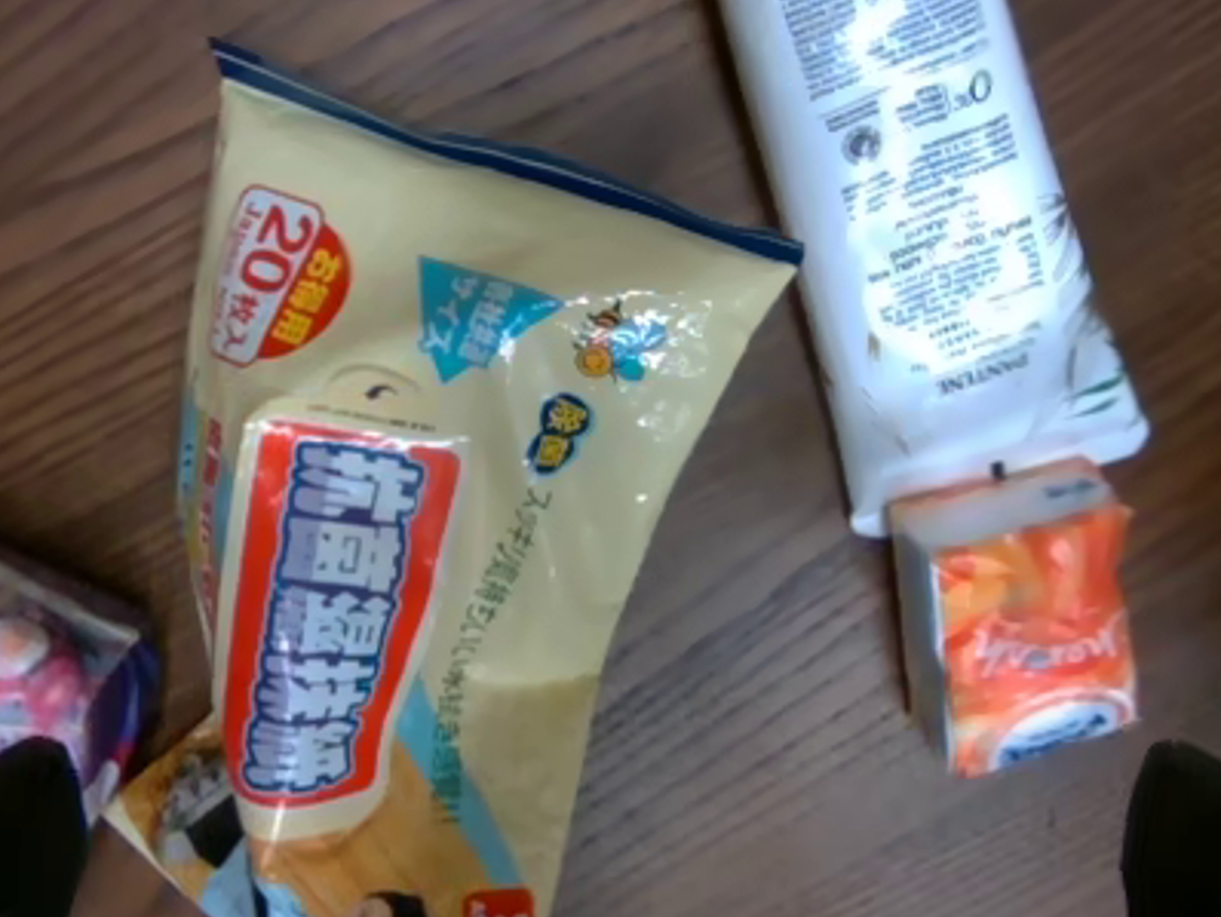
The orange packet less wide than 7 cm? Format: JSON
=> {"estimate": true}
